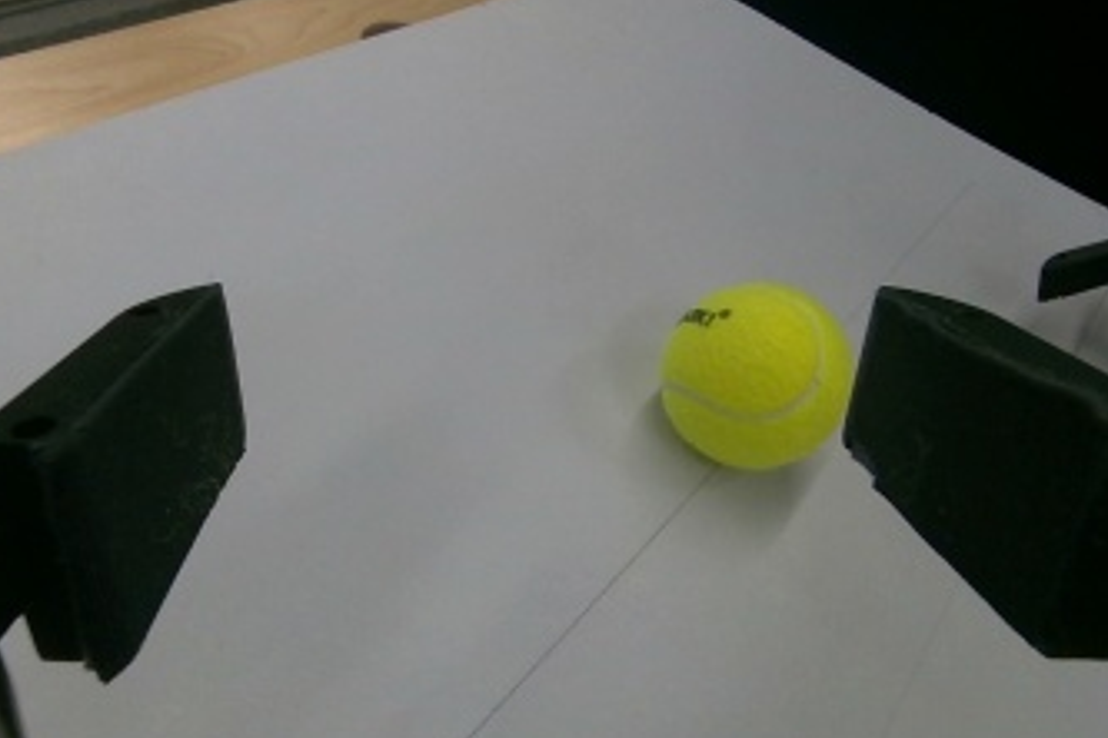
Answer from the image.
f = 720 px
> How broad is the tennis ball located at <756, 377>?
Roughly 6.4cm
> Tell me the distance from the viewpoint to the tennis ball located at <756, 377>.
Roughly 23.5cm
